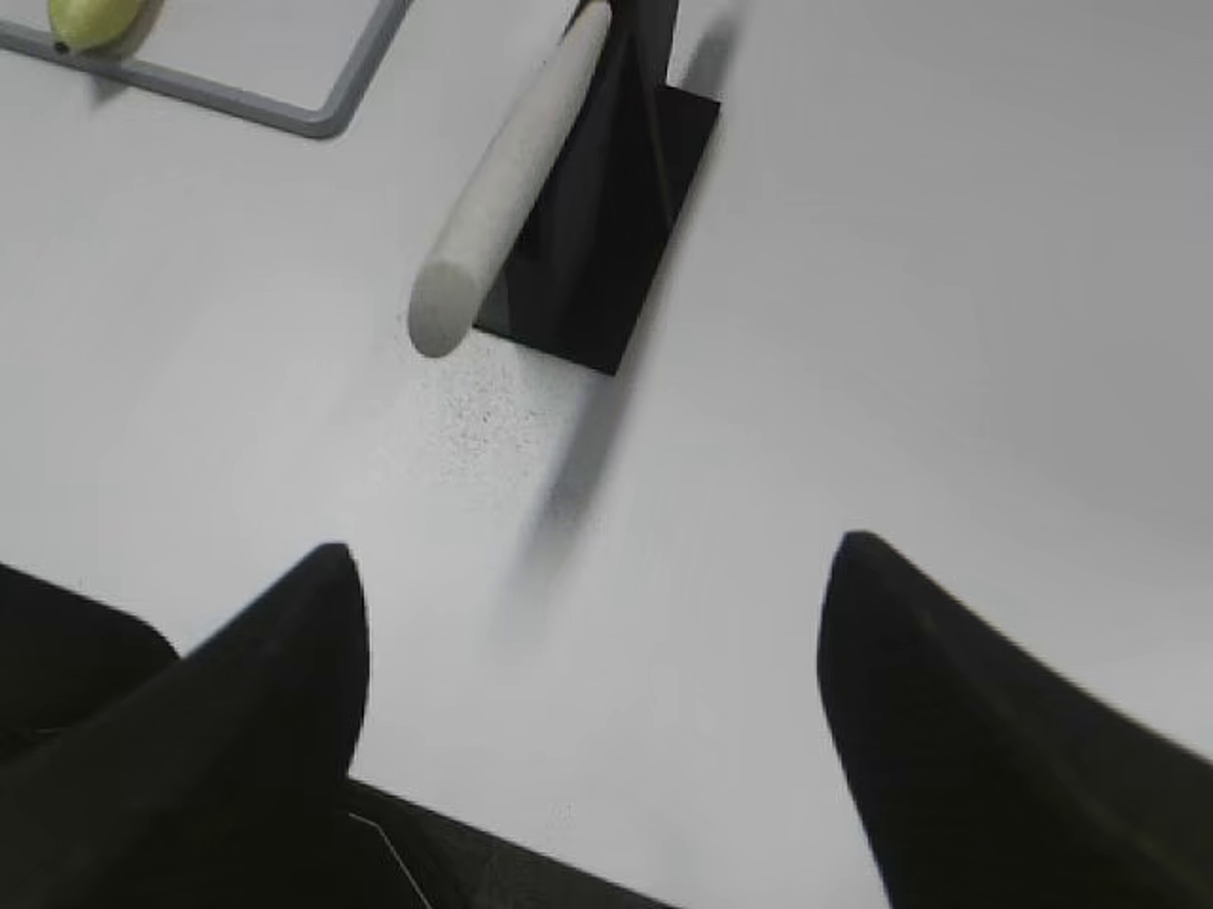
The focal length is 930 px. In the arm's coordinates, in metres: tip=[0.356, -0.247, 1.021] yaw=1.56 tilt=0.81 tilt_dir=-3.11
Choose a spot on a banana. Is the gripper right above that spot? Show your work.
Banana: at (82, 33)
Going straight down, the gripper lands at: (621, 735)
Error right in the image ≈ -0.233 m
Error up in the image ≈ 0.297 m
Image right, in the arm's axes = (cos(yaw), sin(yaw)) = (cos(1.56), sin(1.56)) = (0.011, 1.000)
Image up, in the arm's axes = (-sin(yaw), cos(yaw)) = (-1.000, 0.011)
Move = error right × image right + error up × image up = -0.233 × (0.011, 1.000) + 0.297 × (-1.000, 0.011) = (-0.300, -0.230) m
Goal = tip + move = (0.356, -0.247) + (-0.300, -0.230) = (0.056, -0.477) m
Length of the move = √((-0.300)² + (-0.230)²) = 0.378 m
Lined up (within 0.02 m)? 0.378 ≥ 0.02, so no
